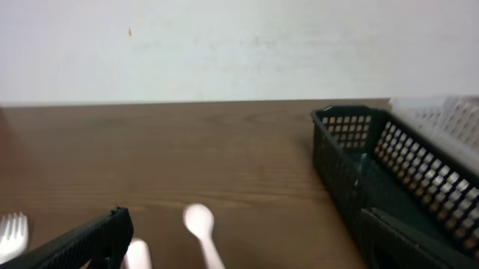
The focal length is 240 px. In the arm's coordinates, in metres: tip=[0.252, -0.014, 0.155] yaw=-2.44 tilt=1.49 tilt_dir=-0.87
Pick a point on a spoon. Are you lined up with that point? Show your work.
Spoon: at (200, 226)
Spot straight below the gripper: below the image
Gap right in the image ≈ -0.044 m
Gap up in the image ≈ 0.129 m
Image right, in the arm's axes = (cos(yaw), sin(yaw)) = (cos(-2.44), sin(-2.44)) = (-0.764, -0.645)
Image up, in the arm's axes = (-sin(yaw), cos(yaw)) = (0.645, -0.764)
Move = gap right × image right + gap up × image up = -0.044 × (-0.764, -0.645) + 0.129 × (0.645, -0.764) = (0.117, -0.070) m
Goal = tip + move = (0.252, -0.014) + (0.117, -0.070) = (0.369, -0.084) m
Distance to move = √(0.117² + (-0.070)²) = 0.136 m
Lined up (within 0.02 m)? 0.136 ≥ 0.02, so no
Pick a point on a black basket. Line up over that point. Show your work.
Black basket: at (375, 172)
Spot straight below the gripper: below the image
Gap right in the image ≈ 0.213 m
Gap up in the image ≈ 0.231 m
Image right, in the arm's axes = (cos(yaw), sin(yaw)) = (cos(-2.44), sin(-2.44)) = (-0.764, -0.645)
Image up, in the arm's axes = (-sin(yaw), cos(yaw)) = (0.645, -0.764)
Move = gap right × image right + gap up × image up = 0.213 × (-0.764, -0.645) + 0.231 × (0.645, -0.764) = (-0.014, -0.314) m
Goal = tip + move = (0.252, -0.014) + (-0.014, -0.314) = (0.238, -0.328) m
Distance to move = √((-0.014)² + (-0.314)²) = 0.314 m
Lined up already (within 0.02 m)? 0.314 ≥ 0.02, so no
